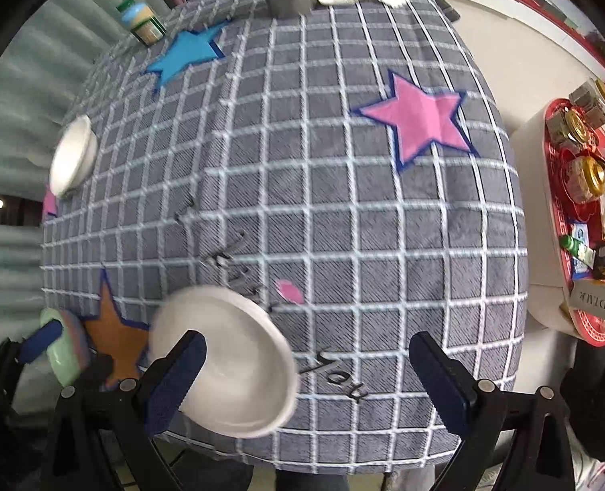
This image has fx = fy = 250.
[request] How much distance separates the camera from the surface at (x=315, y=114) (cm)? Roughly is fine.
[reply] 21 centimeters
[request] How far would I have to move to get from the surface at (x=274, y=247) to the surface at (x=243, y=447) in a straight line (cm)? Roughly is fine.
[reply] 22 centimeters
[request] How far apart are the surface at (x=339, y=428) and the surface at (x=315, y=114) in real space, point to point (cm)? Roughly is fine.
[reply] 30 centimeters
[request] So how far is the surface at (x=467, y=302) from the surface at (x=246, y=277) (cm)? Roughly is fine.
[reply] 20 centimeters
